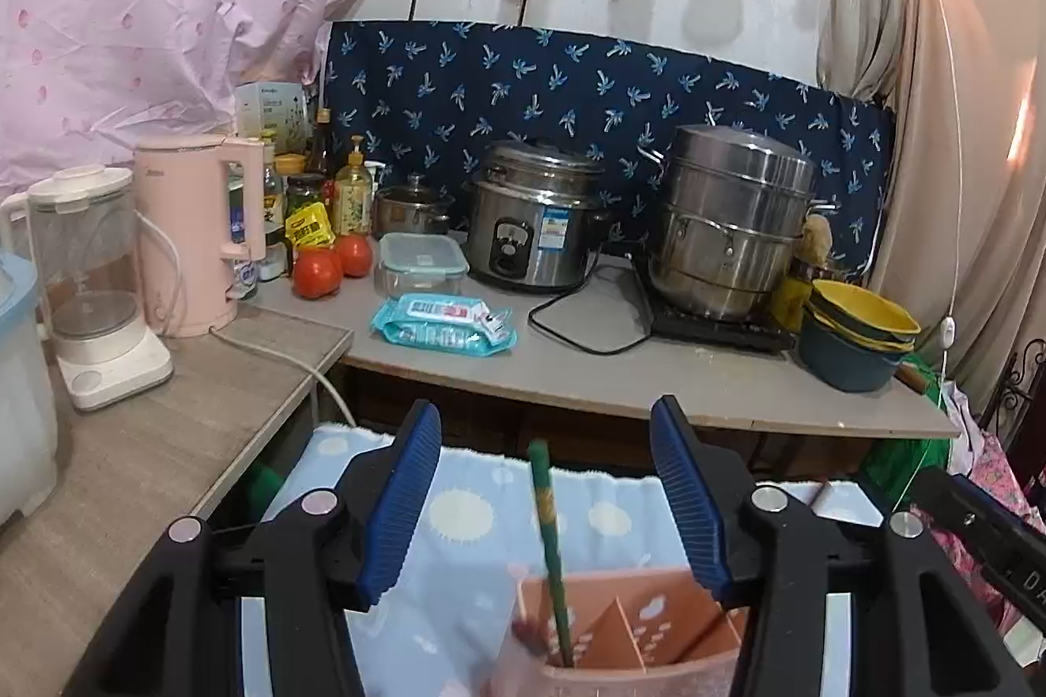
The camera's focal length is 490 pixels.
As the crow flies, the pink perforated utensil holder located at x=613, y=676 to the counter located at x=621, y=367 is 54.7 centimeters.
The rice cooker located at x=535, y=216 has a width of 23.1 centimeters.
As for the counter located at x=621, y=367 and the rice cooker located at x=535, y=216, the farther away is the rice cooker.
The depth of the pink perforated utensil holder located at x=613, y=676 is 16.3 centimeters.
